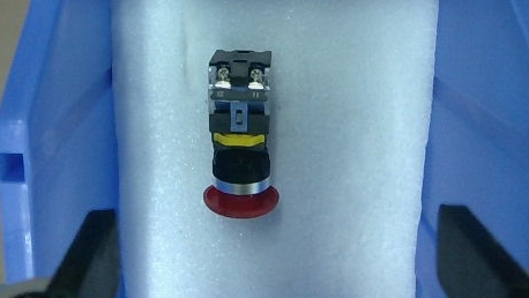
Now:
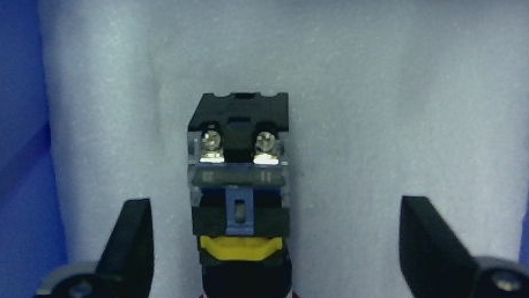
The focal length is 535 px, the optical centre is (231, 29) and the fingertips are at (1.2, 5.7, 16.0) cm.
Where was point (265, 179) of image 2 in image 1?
[255, 96]
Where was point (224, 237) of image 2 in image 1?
[229, 133]
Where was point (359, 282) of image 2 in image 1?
[315, 185]
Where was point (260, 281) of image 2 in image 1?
[250, 161]
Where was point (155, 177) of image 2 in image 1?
[182, 106]
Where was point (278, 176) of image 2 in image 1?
[263, 95]
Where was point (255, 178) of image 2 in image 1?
[249, 95]
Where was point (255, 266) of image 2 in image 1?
[248, 150]
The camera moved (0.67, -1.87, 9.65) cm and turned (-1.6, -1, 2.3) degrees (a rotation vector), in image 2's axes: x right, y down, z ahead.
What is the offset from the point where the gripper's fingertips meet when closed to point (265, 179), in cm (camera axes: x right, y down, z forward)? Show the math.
In image 1: (255, 96)
Lens distortion: small
Without the rotation = (255, 96) rotated by (1.6, 1, -2.3) degrees = (267, 80)
Disparity in y = 80 - 179 = -99 px
Pixels from centre = 80 - 29 = 51 px
Depth = (focal length * move down - pixels from centre * move ahead) / disparity = (535 * (-1.87) - 51 * 9.65) / (-99) = (-1000.45 - 492.15) / (-99) = -1492.6 / (-99) = 15.1 cm
Right of the camera = (x - centre x) * depth / focal length = (265 - 231) * 15.1 / 535 = 1.0 cm
Down from the camera = (y - centre y) * depth / focal length = (179 - 29) * 15.1 / 535 = 4.2 cm
Offset = (right, down, depth) - fingertips = (1.0, 4.2, 15.1) - (1.2, 5.7, 16.0) = (-0.2, -1.5, -0.9) cm
Between the fingers? maybe
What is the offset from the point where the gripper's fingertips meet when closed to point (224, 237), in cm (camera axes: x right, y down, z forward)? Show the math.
In image 1: (229, 133)
Lens distortion: small
Without the rotation = (229, 133) rotated by (1.6, 1, -2.3) degrees = (242, 117)
Disparity in y = 117 - 237 = -120 px
Pixels from centre = 117 - 29 = 88 px
Depth = (focal length * move down - pixels from centre * move ahead) / disparity = (535 * (-1.87) - 88 * 9.65) / (-120) = (-1000.45 - 849.2) / (-120) = -1849.65 / (-120) = 15.4 cm
Right of the camera = (x - centre x) * depth / focal length = (224 - 231) * 15.4 / 535 = -0.2 cm
Down from the camera = (y - centre y) * depth / focal length = (237 - 29) * 15.4 / 535 = 6.0 cm
Offset = (right, down, depth) - fingertips = (-0.2, 6.0, 15.4) - (1.2, 5.7, 16.0) = (-1.4, 0.3, -0.6) cm
Between the fingers? yes
